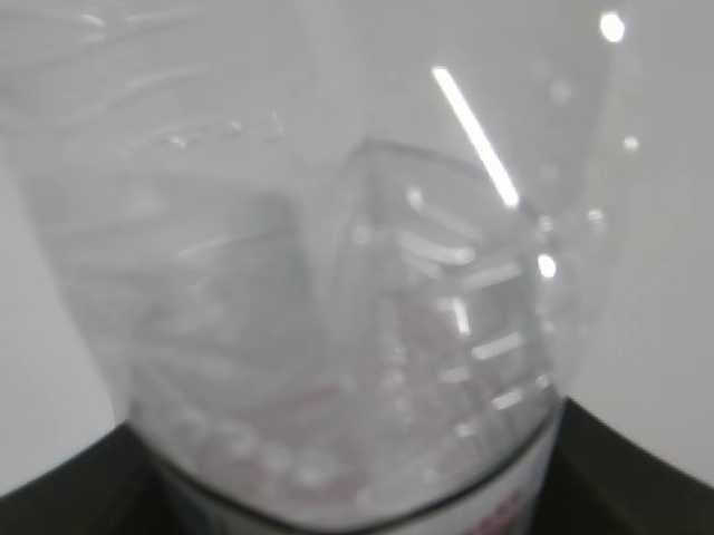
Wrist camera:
the surface at (691, 412) ↔ the surface at (621, 360) distance: 4.6 centimetres
distance the surface at (15, 479) to the surface at (57, 346): 8.0 centimetres
the surface at (623, 381) distance from the surface at (656, 103): 17.4 centimetres
camera range to the surface at (656, 103): 34.6 centimetres
the surface at (621, 360) camera range: 31.3 centimetres
the surface at (57, 346) z distance from camera: 35.2 centimetres
the surface at (623, 381) camera range: 31.1 centimetres
